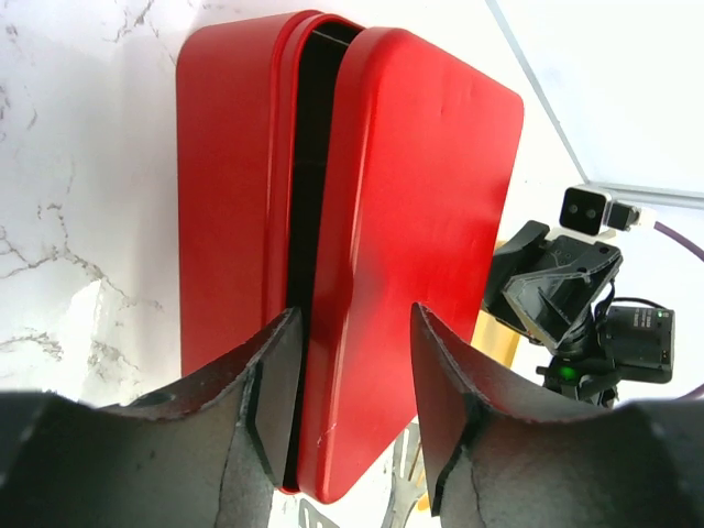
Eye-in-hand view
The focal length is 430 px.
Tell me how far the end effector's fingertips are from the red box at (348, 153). 5.6 centimeters
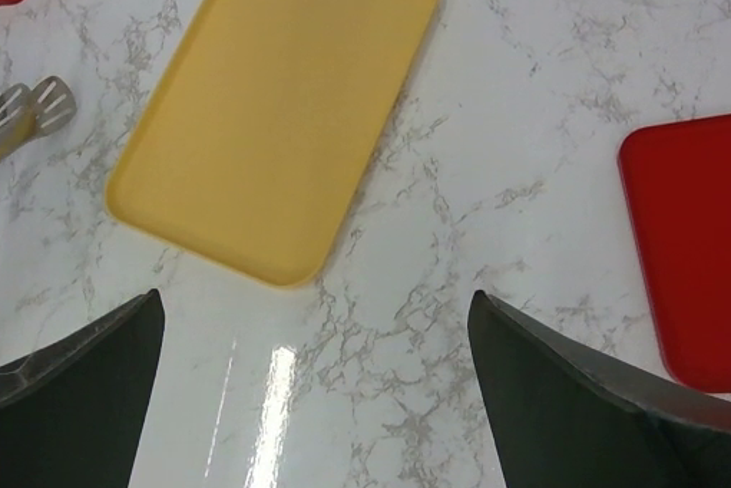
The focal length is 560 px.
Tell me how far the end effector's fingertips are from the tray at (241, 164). 35.2 centimeters
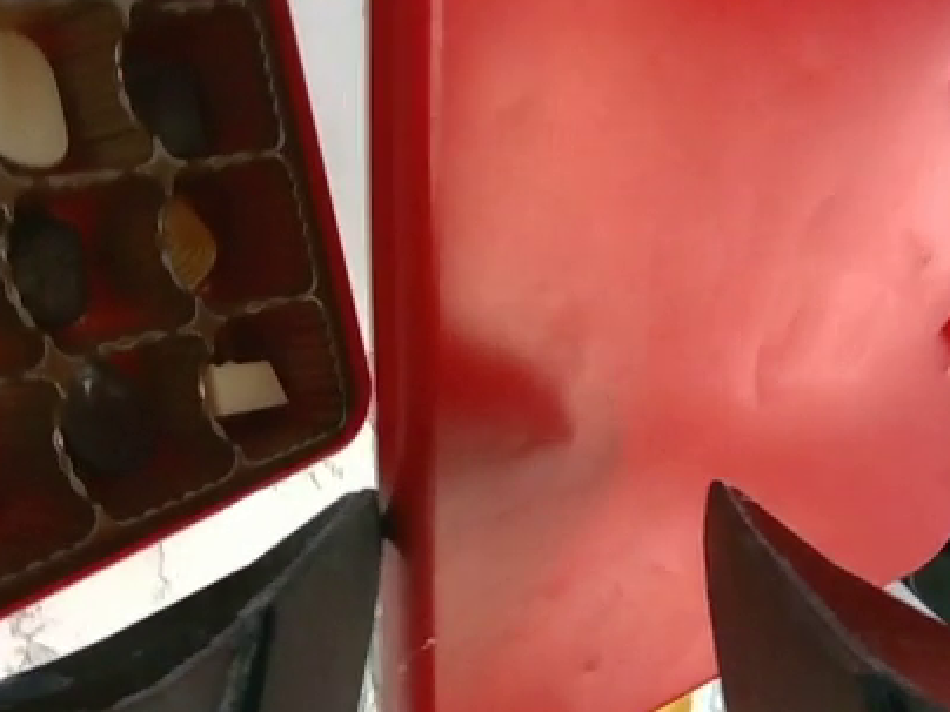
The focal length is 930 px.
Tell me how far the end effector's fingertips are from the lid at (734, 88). 7.1 centimeters
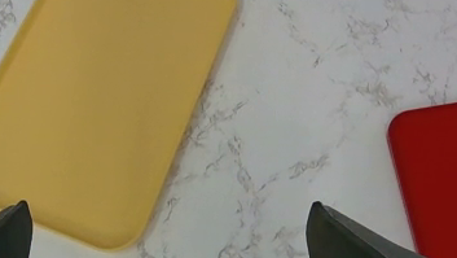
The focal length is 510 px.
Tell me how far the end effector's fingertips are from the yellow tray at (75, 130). 37.1 centimeters
